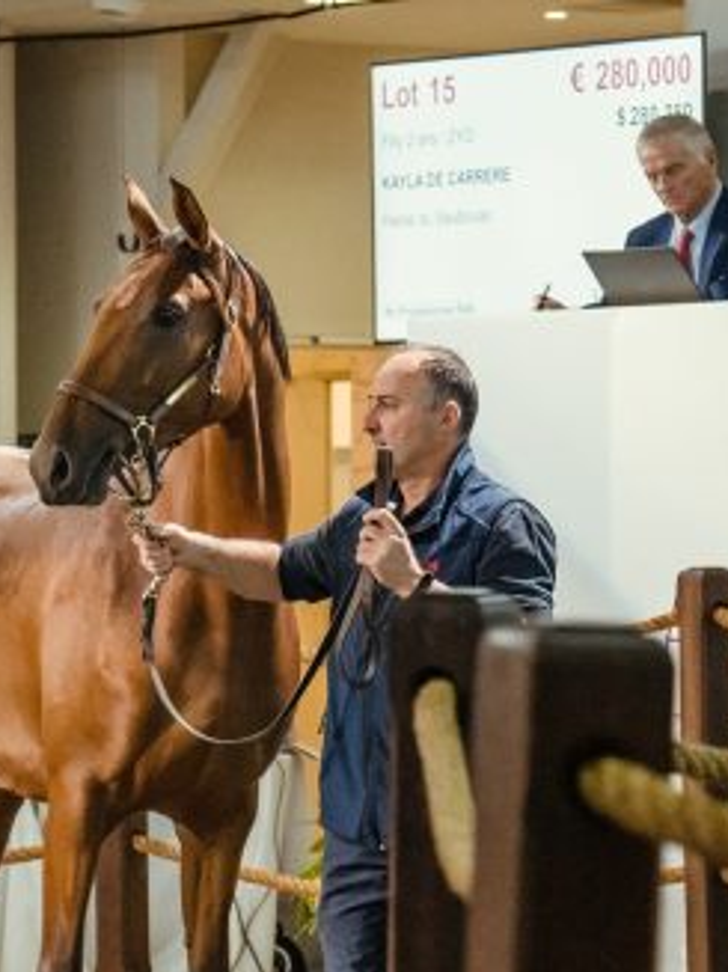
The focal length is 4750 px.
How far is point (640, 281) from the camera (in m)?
10.982
